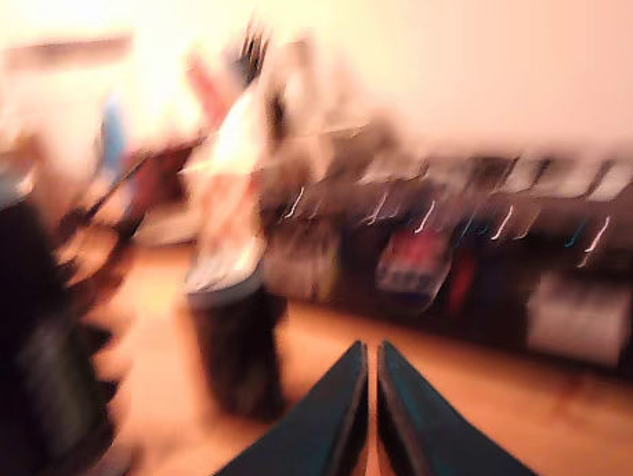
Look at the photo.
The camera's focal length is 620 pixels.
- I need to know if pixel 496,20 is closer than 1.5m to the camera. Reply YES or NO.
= YES
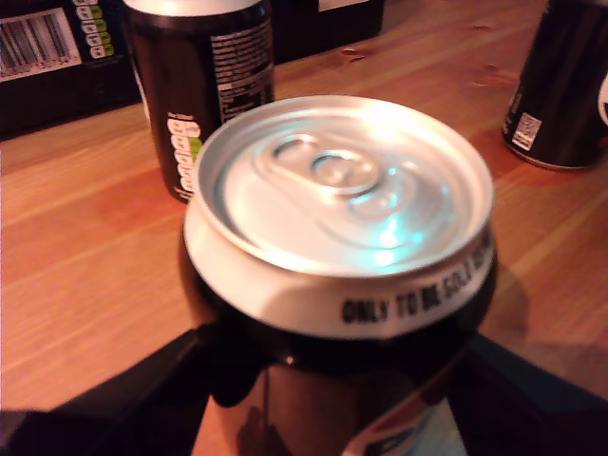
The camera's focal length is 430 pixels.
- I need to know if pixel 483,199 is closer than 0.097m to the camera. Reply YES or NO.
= YES
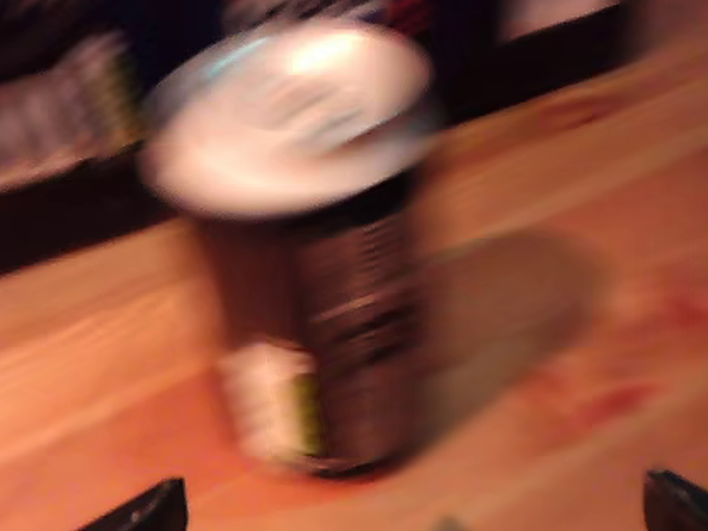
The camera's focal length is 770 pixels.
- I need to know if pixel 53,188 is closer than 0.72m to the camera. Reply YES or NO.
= YES
